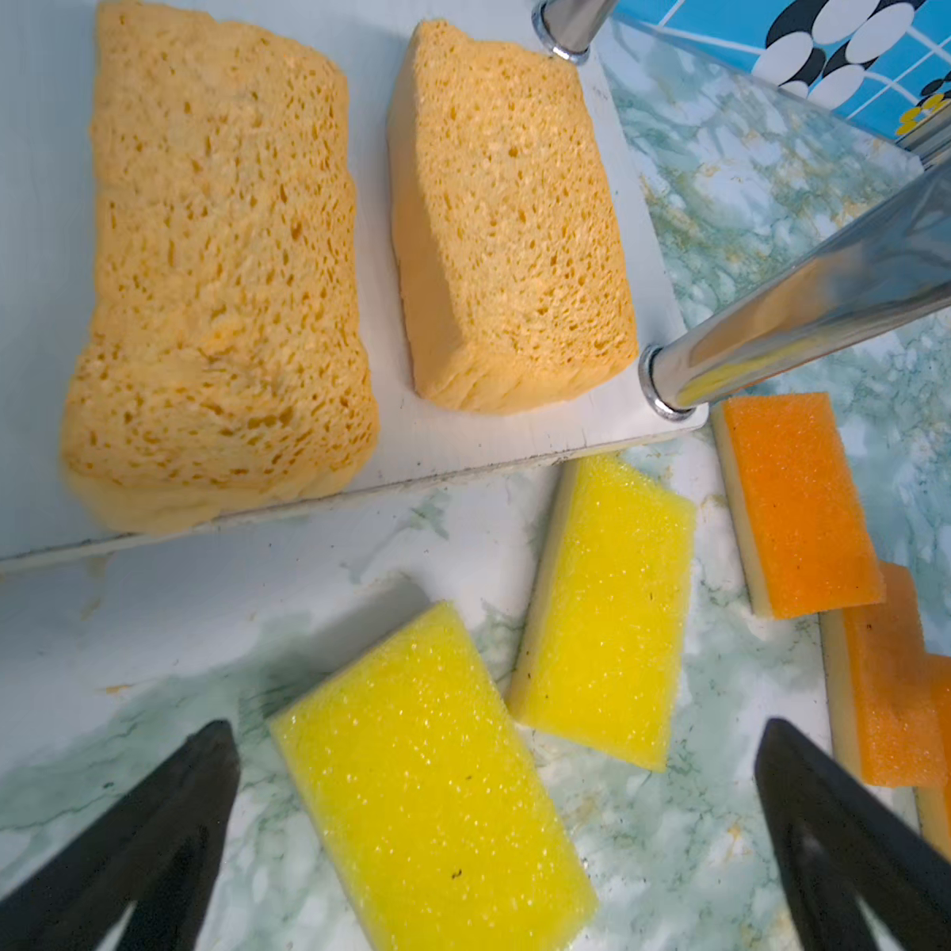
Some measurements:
If the wrist camera were rolled a full turn about its viewing axis before the shot, which side of the bright-yellow foam sponge at <422, 790> would the tan sponge at <220, 407> appear on, left or right?
Answer:
left
If you flipped this picture across its horizontal axis, on which side of the bright-yellow foam sponge at <422, 790> would the tan sponge at <220, 407> be: right or left?
Answer:
left
If someone said the bright-yellow foam sponge at <422, 790> is nearer the camera than the tan sponge at <220, 407>, would they be right or wrong?
Answer:
wrong
If rows were numbered upward starting from the bottom edge, which of the bright-yellow foam sponge at <422, 790> or the tan sponge at <220, 407> would be in a higher-numbered row?
Answer:
the tan sponge
